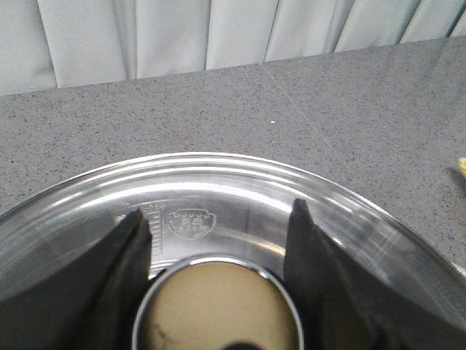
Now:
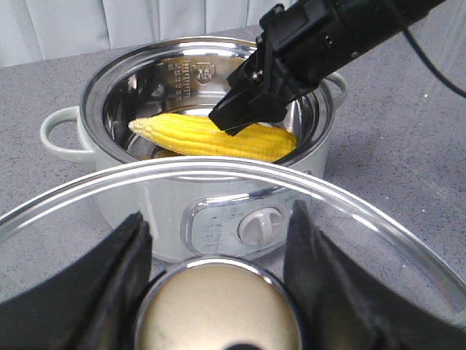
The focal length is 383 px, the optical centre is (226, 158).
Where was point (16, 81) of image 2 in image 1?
out of view
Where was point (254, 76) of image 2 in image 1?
out of view
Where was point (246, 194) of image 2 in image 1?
out of view
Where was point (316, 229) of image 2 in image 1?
on the gripper
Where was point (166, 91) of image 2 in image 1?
hidden
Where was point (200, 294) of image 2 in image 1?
moved
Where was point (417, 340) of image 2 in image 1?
on the gripper
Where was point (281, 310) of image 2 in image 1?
moved
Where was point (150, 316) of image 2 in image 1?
moved
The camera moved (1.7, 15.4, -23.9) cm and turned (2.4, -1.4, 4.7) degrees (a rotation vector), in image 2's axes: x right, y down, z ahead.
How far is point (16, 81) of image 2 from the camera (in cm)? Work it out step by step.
Same point in image 1: out of view, so can't triangulate
Estimated depth ≈ 61.7 cm
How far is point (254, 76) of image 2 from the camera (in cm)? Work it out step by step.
Same point in image 1: out of view, so can't triangulate
Estimated depth ≈ 30.1 cm
